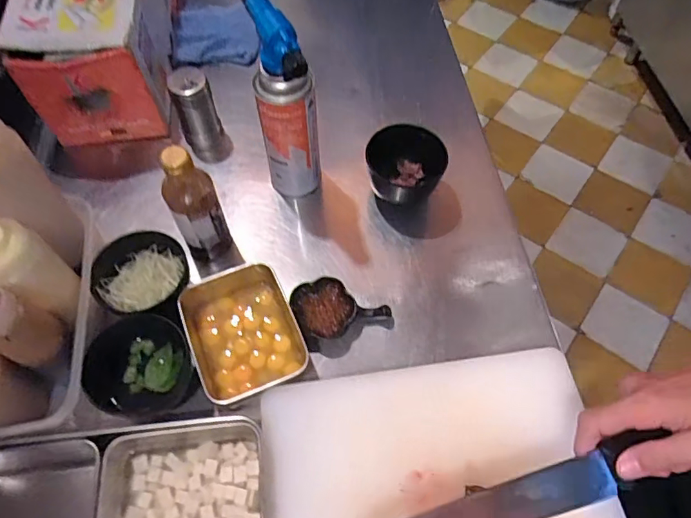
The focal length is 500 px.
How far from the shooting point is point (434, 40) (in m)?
0.990

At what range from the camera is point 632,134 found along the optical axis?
1885 millimetres

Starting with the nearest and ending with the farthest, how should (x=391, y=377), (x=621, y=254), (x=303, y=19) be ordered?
(x=391, y=377) → (x=303, y=19) → (x=621, y=254)

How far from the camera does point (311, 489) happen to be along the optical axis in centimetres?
43.3

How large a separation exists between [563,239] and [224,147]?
1253mm

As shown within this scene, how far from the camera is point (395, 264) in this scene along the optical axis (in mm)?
609

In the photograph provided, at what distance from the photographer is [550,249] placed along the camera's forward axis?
1593mm

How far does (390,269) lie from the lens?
0.604 meters

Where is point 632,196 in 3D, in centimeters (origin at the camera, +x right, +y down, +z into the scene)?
(98.6, -21.6, 173.3)

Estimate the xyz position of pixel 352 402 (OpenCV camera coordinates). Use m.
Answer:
(0.007, 0.136, 0.475)

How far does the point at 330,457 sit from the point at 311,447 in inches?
0.76

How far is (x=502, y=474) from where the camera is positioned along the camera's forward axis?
44.7 centimetres

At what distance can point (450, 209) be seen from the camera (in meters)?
0.653

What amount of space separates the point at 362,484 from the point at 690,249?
157.8 centimetres

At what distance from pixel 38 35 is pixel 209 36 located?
264 millimetres

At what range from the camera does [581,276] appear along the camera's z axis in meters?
1.563

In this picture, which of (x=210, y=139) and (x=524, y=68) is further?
(x=524, y=68)

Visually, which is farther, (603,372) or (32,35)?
(603,372)

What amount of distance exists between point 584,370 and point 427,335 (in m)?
1.116

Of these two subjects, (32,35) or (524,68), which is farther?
(524,68)

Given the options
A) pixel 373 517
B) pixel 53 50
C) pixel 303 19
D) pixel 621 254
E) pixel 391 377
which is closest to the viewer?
pixel 373 517

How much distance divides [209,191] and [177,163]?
0.199ft

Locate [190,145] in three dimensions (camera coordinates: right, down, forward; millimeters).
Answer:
(-216, -158, 700)
